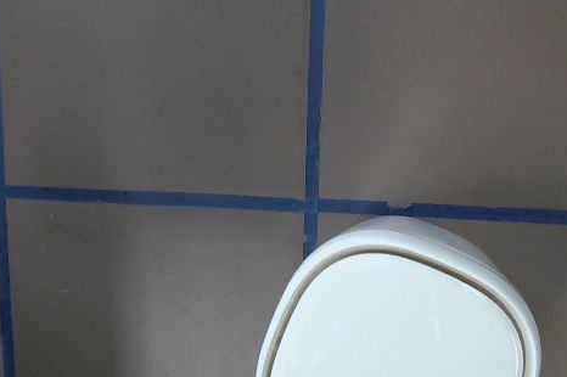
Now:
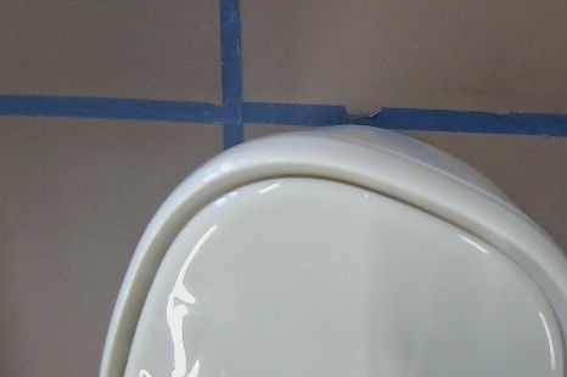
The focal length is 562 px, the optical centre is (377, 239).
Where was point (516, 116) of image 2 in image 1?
[501, 209]
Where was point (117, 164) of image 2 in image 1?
[229, 239]
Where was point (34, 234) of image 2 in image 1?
[166, 287]
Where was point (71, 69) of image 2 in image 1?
[204, 176]
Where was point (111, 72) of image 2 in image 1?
[231, 178]
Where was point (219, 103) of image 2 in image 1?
[302, 199]
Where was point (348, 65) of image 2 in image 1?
[389, 175]
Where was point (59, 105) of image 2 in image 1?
[193, 199]
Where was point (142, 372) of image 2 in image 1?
[283, 360]
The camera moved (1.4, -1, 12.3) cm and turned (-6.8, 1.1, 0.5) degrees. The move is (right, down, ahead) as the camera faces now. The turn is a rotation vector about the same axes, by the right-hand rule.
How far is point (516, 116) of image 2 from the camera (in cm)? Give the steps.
Match in image 1: (501, 209)
Lens distortion: small
Corrected for the turn = (501, 209) rotated by (6.8, -1.1, -0.5) degrees = (491, 141)
Shift in x = 491 - 516 = -25 px
Pixels from centre = 491 - 377 = 114 px
Depth = (focal length · move right - pixels from centre · move ahead) / shift = (562 · 1.4 - 114 · 12.3) / (-25) = (786.8 - 1402.2) / (-25) = -615.4 / (-25) = 24.6 cm
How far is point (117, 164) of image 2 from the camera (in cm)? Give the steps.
Match in image 1: (229, 239)
Lens distortion: small
Corrected for the turn = (229, 239) rotated by (6.8, -1.1, -0.5) degrees = (216, 173)
Shift in x = 216 - 117 = 99 px
Pixels from centre = 216 - 377 = -161 px
Depth = (focal length · move right - pixels from centre · move ahead) / shift = (562 · 1.4 - (-161) · 12.3) / 99 = (786.8 - (-1980.3)) / 99 = 2767.1 / 99 = 28.0 cm
